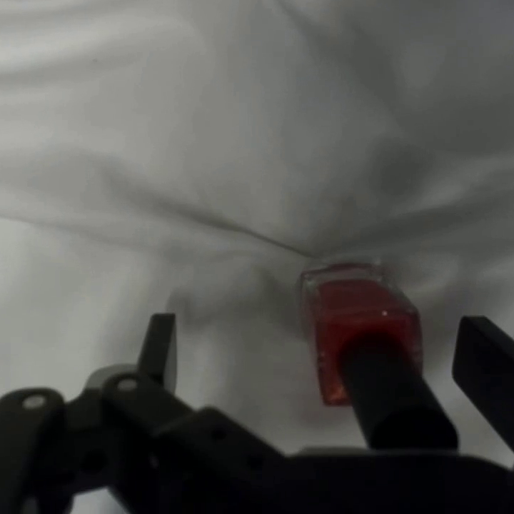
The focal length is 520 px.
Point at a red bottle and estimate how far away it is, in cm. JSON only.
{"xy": [357, 305], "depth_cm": 13.6}
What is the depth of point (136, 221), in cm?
17.2
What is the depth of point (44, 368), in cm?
18.5
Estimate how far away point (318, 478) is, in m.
0.08
